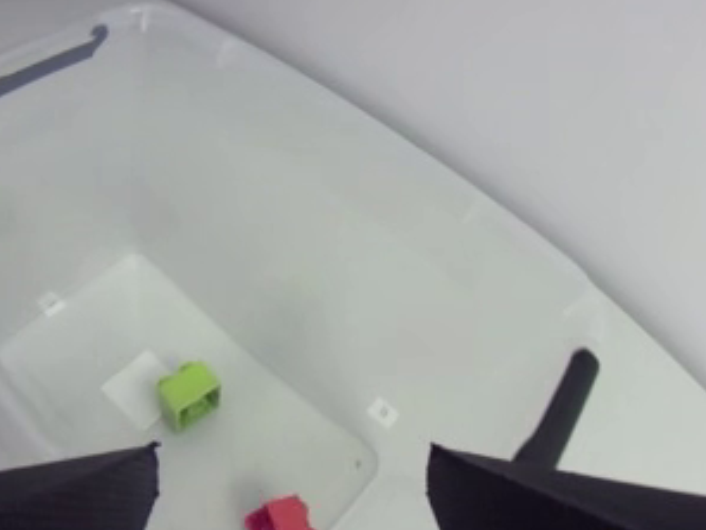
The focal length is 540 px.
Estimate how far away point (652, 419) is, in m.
0.39
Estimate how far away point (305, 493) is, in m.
0.30
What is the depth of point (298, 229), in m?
0.27
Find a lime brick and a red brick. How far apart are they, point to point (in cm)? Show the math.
Lime brick: at (188, 395), depth ≈ 29.1 cm
Red brick: at (281, 528), depth ≈ 25.3 cm
Difference in the image plane ≈ 8.0 cm
Depth difference = 29.1 − 25.3 = 3.8 cm
Straight-line distance = √(difference in the image plane² + depth difference²) = √(8.0² + 3.8²) = 8.9 cm
